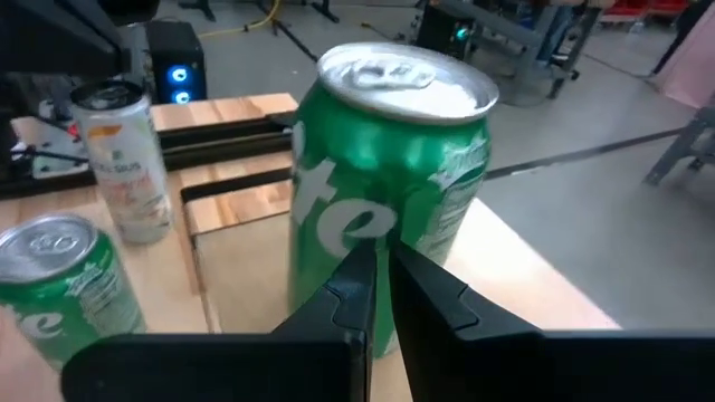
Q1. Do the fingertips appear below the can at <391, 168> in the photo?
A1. yes

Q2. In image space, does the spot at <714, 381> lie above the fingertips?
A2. no

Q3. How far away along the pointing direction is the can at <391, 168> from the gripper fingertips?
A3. 1.5 cm

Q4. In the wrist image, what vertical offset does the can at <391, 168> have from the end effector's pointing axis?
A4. 2.5 cm up

